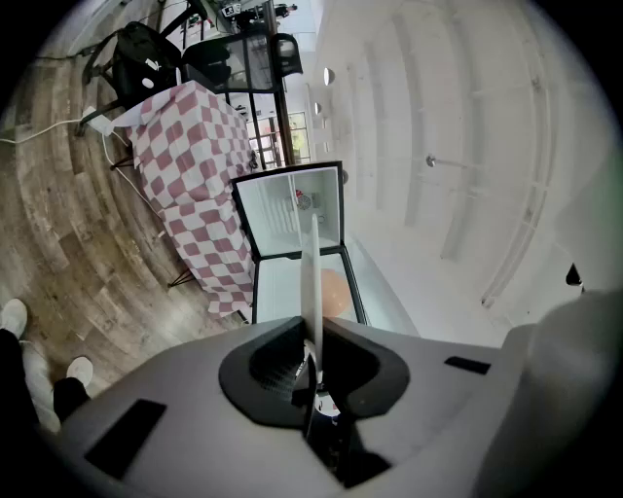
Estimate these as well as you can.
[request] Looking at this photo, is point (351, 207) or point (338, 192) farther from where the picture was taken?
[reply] Point (351, 207)
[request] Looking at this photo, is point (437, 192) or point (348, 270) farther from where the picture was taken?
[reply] Point (437, 192)
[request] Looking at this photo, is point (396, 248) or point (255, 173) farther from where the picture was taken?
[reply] Point (396, 248)
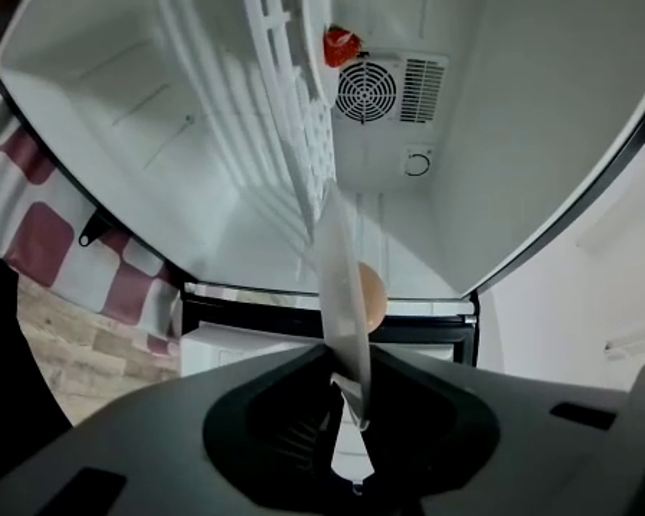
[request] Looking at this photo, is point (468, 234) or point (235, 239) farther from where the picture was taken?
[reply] Point (235, 239)
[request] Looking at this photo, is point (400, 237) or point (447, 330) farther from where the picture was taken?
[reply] Point (400, 237)
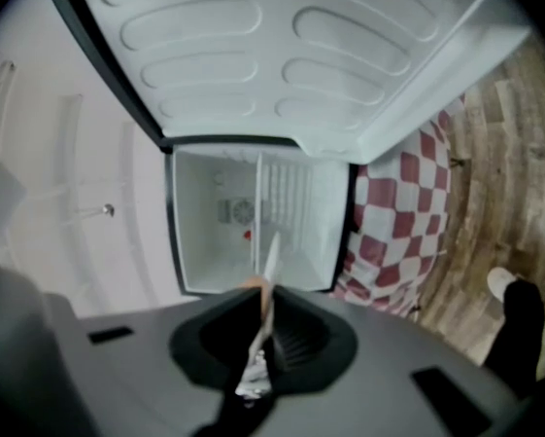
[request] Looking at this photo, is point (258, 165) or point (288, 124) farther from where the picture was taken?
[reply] Point (258, 165)
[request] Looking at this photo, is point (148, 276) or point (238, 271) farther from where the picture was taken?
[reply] Point (148, 276)
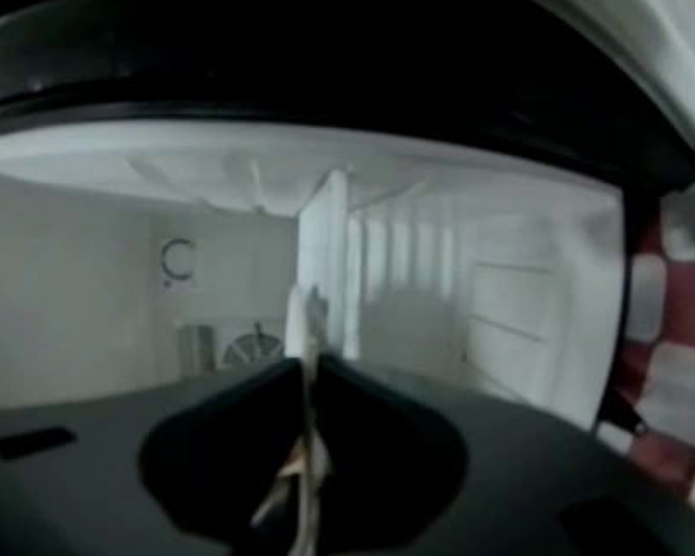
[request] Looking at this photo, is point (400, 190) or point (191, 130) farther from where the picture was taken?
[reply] Point (400, 190)
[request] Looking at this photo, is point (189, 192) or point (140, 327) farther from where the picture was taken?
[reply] Point (140, 327)
